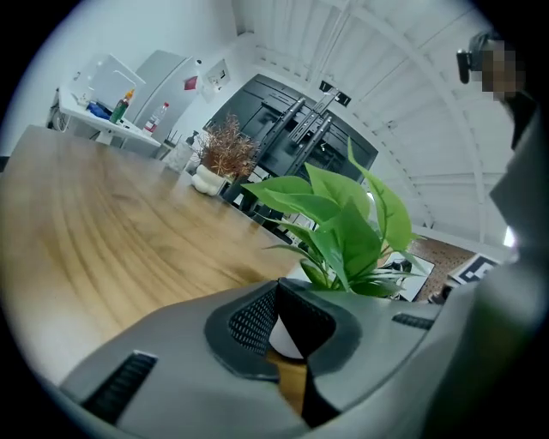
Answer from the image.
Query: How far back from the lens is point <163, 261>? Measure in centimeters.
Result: The depth is 11.2 centimeters.
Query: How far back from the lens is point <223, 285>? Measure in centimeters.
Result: The depth is 14.4 centimeters.
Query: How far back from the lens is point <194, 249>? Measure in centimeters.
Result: The depth is 16.4 centimeters.
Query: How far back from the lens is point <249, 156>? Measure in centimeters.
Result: The depth is 42.3 centimeters.
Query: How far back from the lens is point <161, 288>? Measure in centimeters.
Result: The depth is 8.7 centimeters.
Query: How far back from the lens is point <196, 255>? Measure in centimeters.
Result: The depth is 15.8 centimeters.
